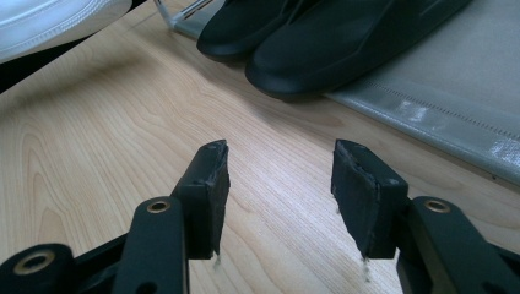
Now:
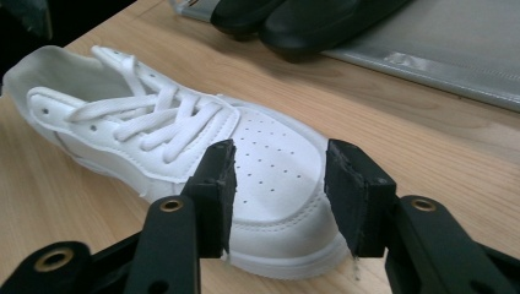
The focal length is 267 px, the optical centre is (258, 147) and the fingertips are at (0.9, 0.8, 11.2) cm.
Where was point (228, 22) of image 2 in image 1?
[214, 49]
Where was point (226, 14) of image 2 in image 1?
[213, 37]
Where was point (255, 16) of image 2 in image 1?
[244, 44]
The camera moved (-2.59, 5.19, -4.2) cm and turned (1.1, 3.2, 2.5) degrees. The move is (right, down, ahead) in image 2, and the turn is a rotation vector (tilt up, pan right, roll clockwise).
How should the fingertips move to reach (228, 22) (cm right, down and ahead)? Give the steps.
Match in image 1: (214, 49)
Lens distortion: small
Corrected for the turn = (214, 49) rotated by (-1.1, -3.2, -2.5) degrees = (195, 56)
Parallax in y = 56 − 22 = 34 px
Pixels from centre = 56 − 147 = -91 px
Depth = (focal length × move down − pixels from centre × move ahead) ÷ parallax = (267 × 5.19 − (-91) × (-4.2)) ÷ 34 = (1385.73 − 382.2) ÷ 34 = 1003.53 ÷ 34 = 29.5 cm
Right of the camera = (x − centre x) × depth ÷ focal length = (228 − 258) × 29.5 ÷ 267 = -3.3 cm
Down from the camera = (y − centre y) × depth ÷ focal length = (22 − 147) × 29.5 ÷ 267 = -13.8 cm
Offset = (right, down, depth) − fingertips = (-3.3, -13.8, 29.5) − (0.9, 0.8, 11.2) = (-4.2, -14.6, 18.3) cm
Would the fingertips close on that exact spot? no
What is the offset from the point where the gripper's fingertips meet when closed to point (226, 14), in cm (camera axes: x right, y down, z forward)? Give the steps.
Match in image 1: (213, 37)
Lens distortion: small
Corrected for the turn = (213, 37) rotated by (-1.1, -3.2, -2.5) degrees = (193, 44)
Parallax in x = 193 − 226 = -33 px
Pixels from centre = 193 − 258 = -65 px
Depth = (focal length × move right − pixels from centre × move ahead) ÷ parallax = (267 × (-2.59) − (-65) × (-4.2)) ÷ (-33) = (-691.53 − 273) ÷ (-33) = -964.53 ÷ (-33) = 29.2 cm
Right of the camera ≈ -3.6 cm
Down from the camera ≈ -14.7 cm
Offset = (right, down, depth) − fingertips = (-3.6, -14.7, 29.2) − (0.9, 0.8, 11.2) = (-4.5, -15.5, 18.0) cm
Would the fingertips close on that exact spot? no
